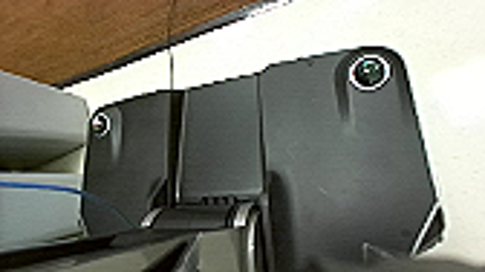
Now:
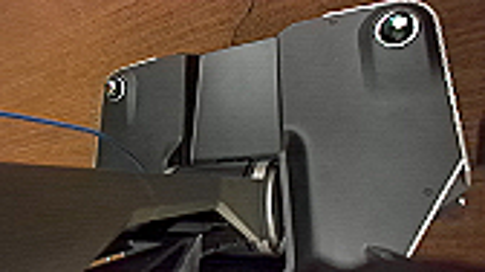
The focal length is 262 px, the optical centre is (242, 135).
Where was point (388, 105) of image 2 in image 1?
[365, 146]
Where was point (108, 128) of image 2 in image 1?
[93, 164]
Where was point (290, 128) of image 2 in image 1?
[272, 169]
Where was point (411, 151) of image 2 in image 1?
[389, 192]
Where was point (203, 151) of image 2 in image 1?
[188, 189]
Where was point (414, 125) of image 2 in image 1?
[390, 166]
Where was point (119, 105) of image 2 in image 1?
[104, 141]
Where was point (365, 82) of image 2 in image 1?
[342, 123]
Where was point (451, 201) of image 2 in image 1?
[429, 242]
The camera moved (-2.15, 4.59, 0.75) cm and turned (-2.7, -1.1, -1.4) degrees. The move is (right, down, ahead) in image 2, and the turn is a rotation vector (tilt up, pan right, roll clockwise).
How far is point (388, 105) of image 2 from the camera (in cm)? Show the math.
In image 1: (365, 146)
Lens distortion: small
Without the rotation = (365, 146) rotated by (2.7, 1.1, 1.4) degrees = (371, 137)
Shift in y = 137 − 105 = 32 px
Pixels from centre = 137 − 135 = 2 px
Depth = (focal length × move down − pixels from centre × move ahead) ÷ shift = (262 × 4.59 − 2 × 0.75) ÷ 32 = (1202.58 − 1.5) ÷ 32 = 1201.08 ÷ 32 = 37.5 cm
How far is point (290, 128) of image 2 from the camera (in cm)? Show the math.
In image 1: (272, 169)
Lens distortion: small
Without the rotation = (272, 169) rotated by (2.7, 1.1, 1.4) degrees = (276, 157)
Shift in y = 157 − 128 = 29 px
Pixels from centre = 157 − 135 = 22 px
Depth = (focal length × move down − pixels from centre × move ahead) ÷ shift = (262 × 4.59 − 22 × 0.75) ÷ 29 = (1202.58 − 16.5) ÷ 29 = 1186.08 ÷ 29 = 40.9 cm
